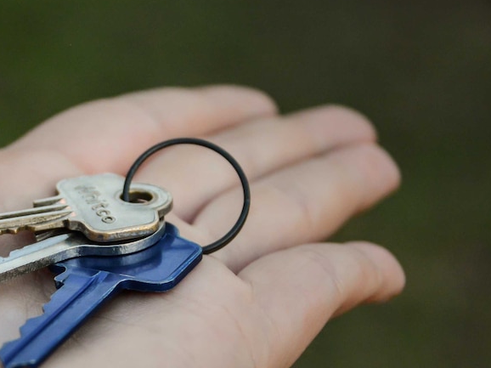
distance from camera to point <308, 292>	22.0 centimeters
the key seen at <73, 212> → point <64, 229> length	0.4 centimeters
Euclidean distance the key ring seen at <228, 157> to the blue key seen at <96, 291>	5.0 centimeters
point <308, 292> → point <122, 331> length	4.5 centimeters
